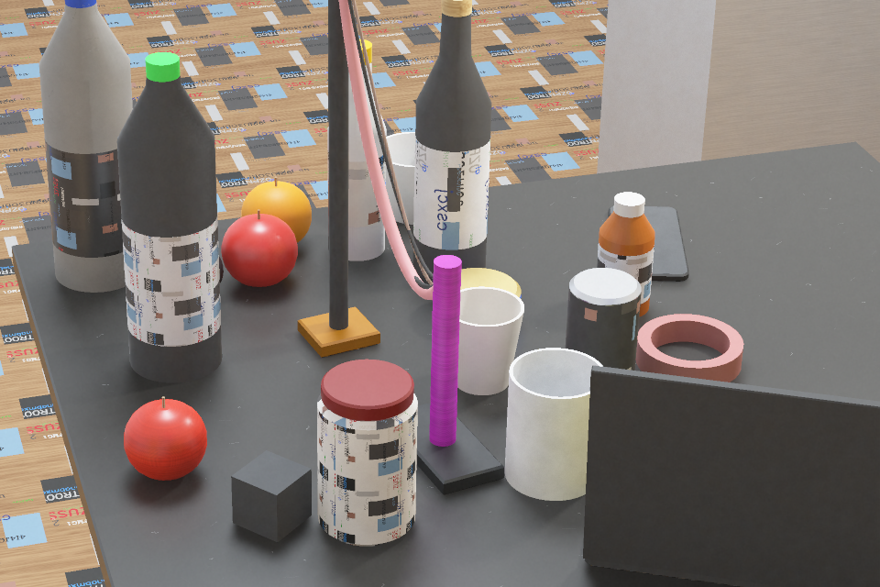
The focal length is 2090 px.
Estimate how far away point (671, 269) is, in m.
2.165
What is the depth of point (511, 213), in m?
2.285
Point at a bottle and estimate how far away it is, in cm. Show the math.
Pixel: (452, 149)
Opposite edges: (415, 135), (490, 138)
Size in pixels = sqrt((490 - 415)^2 + (138 - 135)^2) = 75 px
Real size ≈ 7.4 cm
Depth = focal length * real size / size in pixels = 2090 * 7.4 / 75 = 206.2 cm
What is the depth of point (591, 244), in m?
2.226
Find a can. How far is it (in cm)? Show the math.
Pixel: (604, 316)
Opposite edges: (567, 314), (638, 320)
Size in pixels = sqrt((638 - 567)^2 + (320 - 314)^2) = 71 px
Real size ≈ 6.5 cm
Depth = focal length * real size / size in pixels = 2090 * 6.5 / 71 = 191.3 cm
